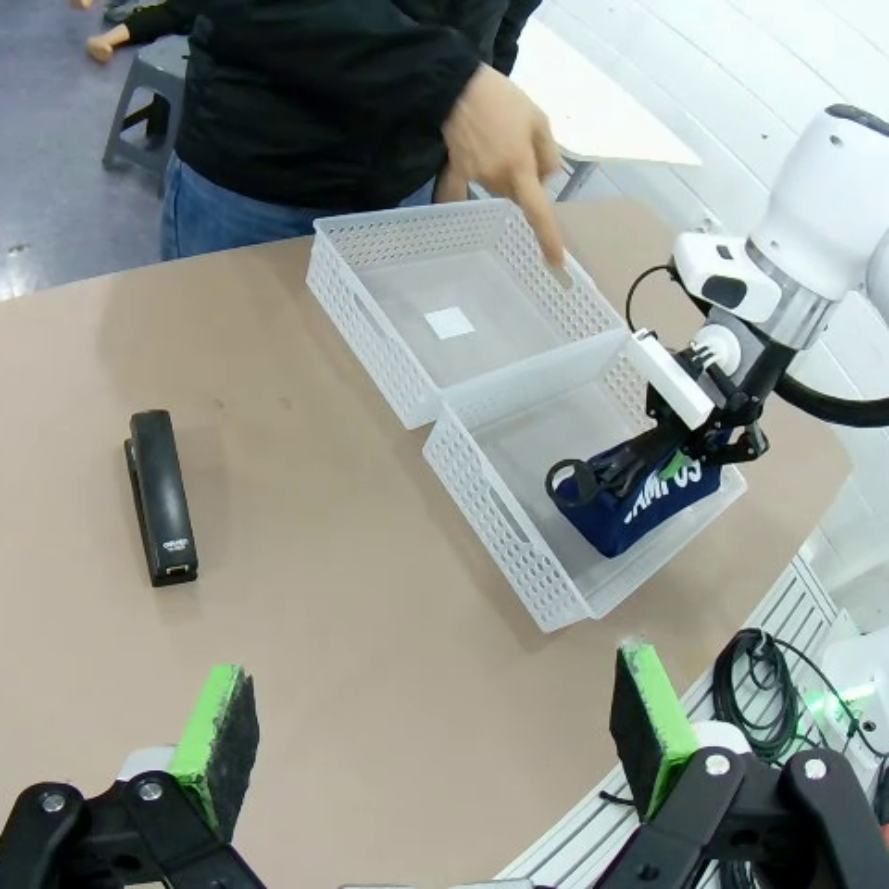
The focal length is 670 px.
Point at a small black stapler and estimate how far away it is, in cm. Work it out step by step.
Pixel: (152, 458)
Edges: (143, 412), (176, 583)
Span in the image = sqrt((176 - 143)^2 + (583 - 412)^2) = 174 px
Real span ≈ 11.9 cm
Depth = focal length * real span / span in the image = 670 * 11.9 / 174 = 45.8 cm
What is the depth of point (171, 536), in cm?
41.5
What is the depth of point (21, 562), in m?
0.404
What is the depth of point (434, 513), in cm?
55.7
